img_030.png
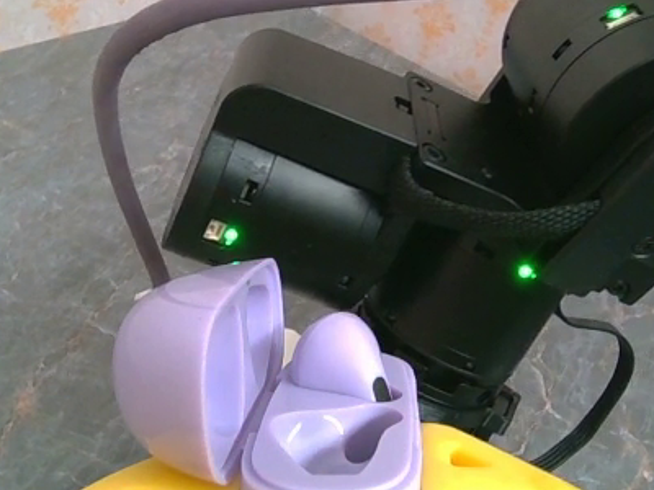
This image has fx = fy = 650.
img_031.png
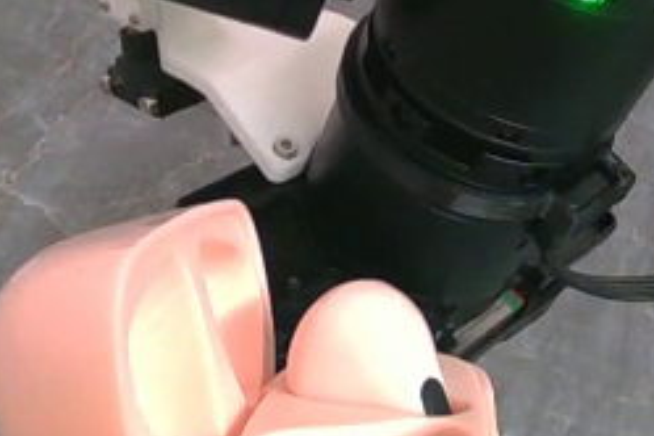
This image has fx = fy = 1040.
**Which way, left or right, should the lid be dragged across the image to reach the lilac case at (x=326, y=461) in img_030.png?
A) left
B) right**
B

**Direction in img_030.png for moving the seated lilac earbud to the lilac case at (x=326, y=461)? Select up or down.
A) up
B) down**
B

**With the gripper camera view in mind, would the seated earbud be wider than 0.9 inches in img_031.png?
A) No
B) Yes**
A

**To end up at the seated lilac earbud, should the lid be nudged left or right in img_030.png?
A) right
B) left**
A

